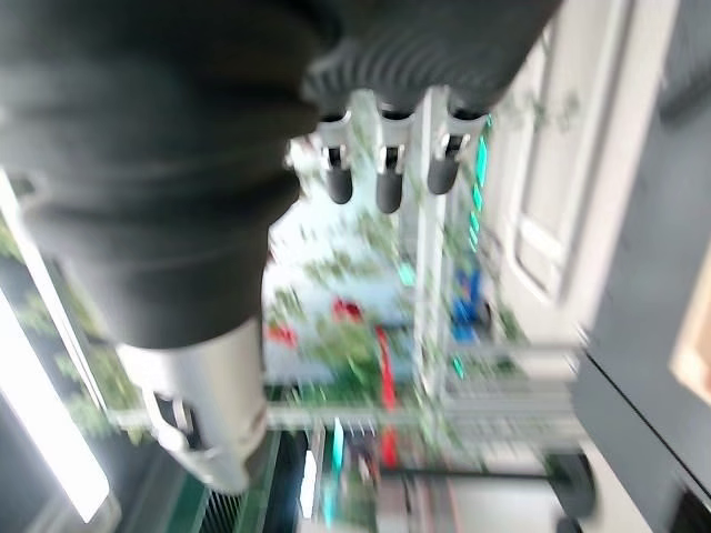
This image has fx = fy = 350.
Compute the depth of point [467, 20] in camera coordinates. Roughly is fine. Say it as you would aloud.
Seven centimetres

Compute the depth of point [89, 220] in camera coordinates. Roughly is fine. Say it as you would aloud.
Five centimetres

Compute the depth of point [118, 162] in camera coordinates. Roughly is fine. Say it as you would aloud.
Five centimetres

Compute the depth of point [69, 62] in camera coordinates. Roughly is fine. Say it as you would aloud.
Four centimetres

Compute the depth of point [440, 64] in camera coordinates. Roughly is fine. Say it as you would aloud.
Eight centimetres

Compute the depth of point [631, 244] in camera coordinates. Roughly is fine. Say it as you would aloud.
Sixty-eight centimetres

what is distance of point [196, 232] to the camera
Roughly is fine. Say it as you would aloud.
Six centimetres

If you stretched a string from point [440, 64] straight to point [196, 232], how long would it be? Roughly is fine. Say it as you would aloud.
Six centimetres

